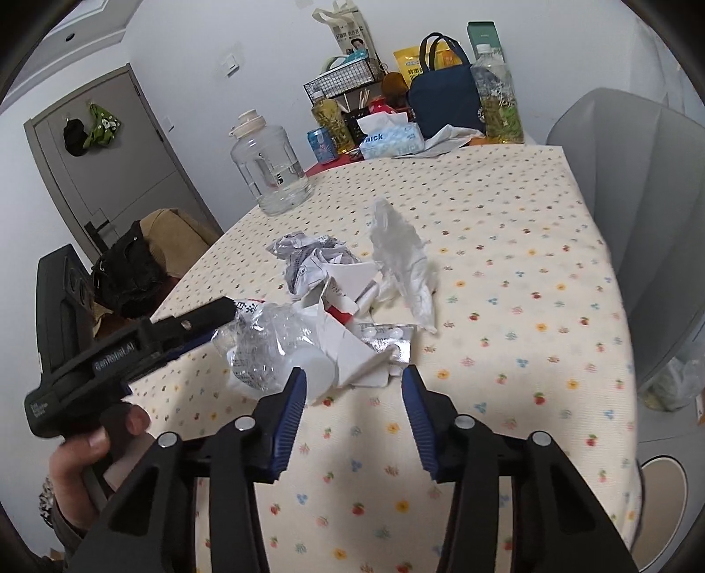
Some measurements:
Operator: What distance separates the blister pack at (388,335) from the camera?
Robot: Around 0.175 m
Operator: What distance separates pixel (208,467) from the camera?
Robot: Around 0.062 m
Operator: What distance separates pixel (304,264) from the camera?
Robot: Around 0.236 m
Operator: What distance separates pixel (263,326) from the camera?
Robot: Around 0.181 m
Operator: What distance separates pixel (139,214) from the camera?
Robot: Around 1.224 m
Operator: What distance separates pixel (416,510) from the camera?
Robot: Around 0.112 m
